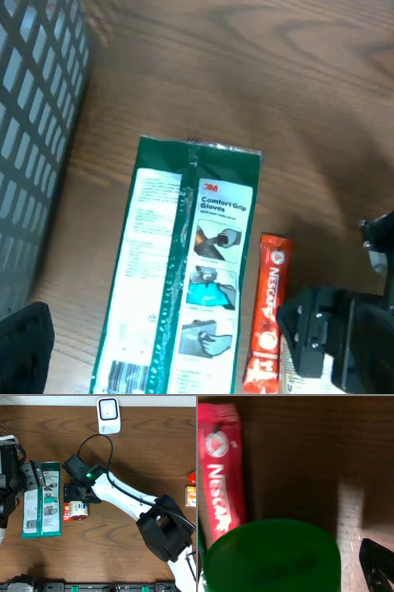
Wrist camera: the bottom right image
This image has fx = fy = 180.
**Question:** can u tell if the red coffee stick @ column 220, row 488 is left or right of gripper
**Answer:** Left

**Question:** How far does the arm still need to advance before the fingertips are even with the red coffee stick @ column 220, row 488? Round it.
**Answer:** Approximately 3 cm

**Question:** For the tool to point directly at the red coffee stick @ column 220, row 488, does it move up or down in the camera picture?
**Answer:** Up

